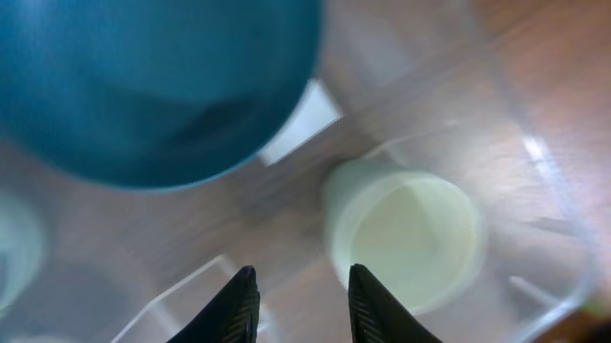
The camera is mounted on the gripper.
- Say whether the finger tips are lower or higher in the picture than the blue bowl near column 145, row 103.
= lower
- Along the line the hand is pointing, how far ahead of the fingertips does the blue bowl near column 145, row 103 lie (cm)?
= 15.4
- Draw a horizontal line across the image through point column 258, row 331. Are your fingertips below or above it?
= above
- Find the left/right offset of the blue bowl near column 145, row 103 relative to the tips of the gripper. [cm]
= left by 11.8
